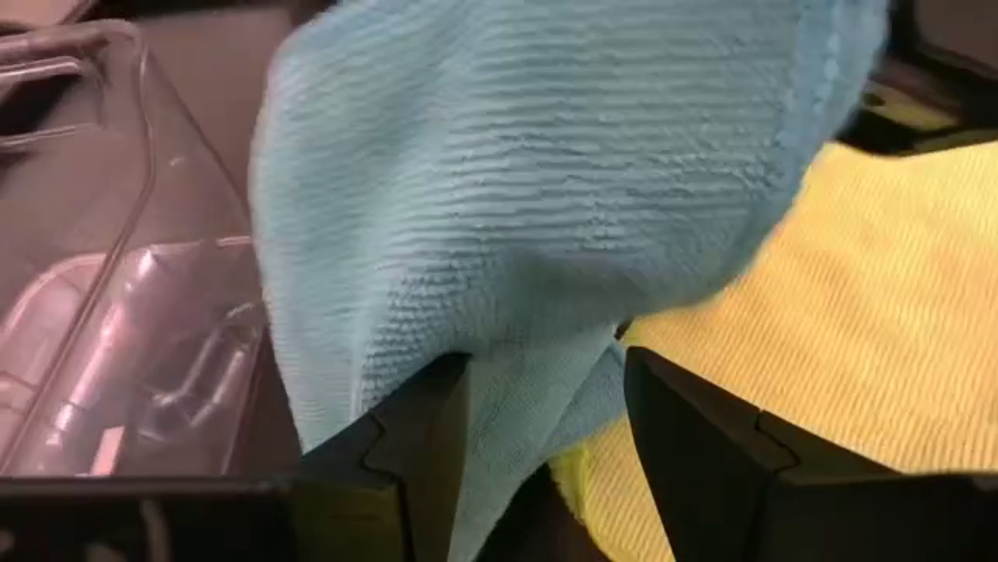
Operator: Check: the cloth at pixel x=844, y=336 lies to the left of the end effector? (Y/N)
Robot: N
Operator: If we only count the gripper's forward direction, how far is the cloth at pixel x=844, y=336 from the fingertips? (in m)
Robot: Roughly 0.07m.
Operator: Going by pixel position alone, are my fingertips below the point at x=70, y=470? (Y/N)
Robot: N.
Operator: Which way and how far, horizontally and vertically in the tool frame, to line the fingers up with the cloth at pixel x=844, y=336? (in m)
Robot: The alignment correction needed for the cloth at pixel x=844, y=336 in the gripper's frame is 0.11m to the right and 0.02m down.
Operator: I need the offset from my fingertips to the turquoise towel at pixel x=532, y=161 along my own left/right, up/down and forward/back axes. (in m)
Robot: About 0.01m to the left, 0.05m up and 0.01m back.
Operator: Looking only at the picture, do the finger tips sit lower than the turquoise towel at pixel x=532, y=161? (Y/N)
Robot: Y.
